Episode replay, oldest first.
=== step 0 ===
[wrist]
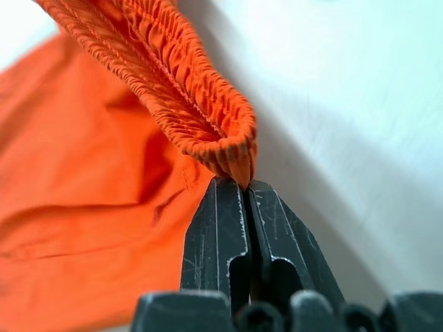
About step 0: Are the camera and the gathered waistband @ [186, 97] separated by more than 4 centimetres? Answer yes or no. yes
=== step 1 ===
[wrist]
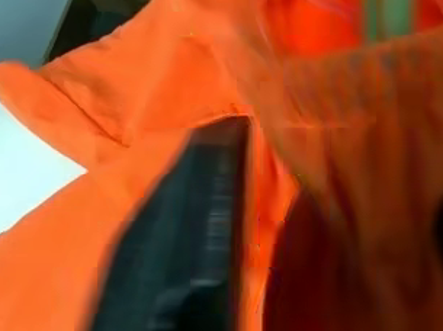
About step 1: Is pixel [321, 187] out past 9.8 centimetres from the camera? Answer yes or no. no
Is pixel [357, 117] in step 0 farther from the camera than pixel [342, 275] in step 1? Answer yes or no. yes
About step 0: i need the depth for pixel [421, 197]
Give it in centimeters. 10.3 centimetres
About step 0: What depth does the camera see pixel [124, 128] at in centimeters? 15.6 centimetres
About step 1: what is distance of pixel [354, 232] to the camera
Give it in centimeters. 7.4 centimetres
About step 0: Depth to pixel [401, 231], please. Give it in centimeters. 10.2 centimetres
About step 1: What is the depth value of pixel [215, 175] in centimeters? 7.5 centimetres
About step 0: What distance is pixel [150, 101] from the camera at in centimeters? 10.1 centimetres
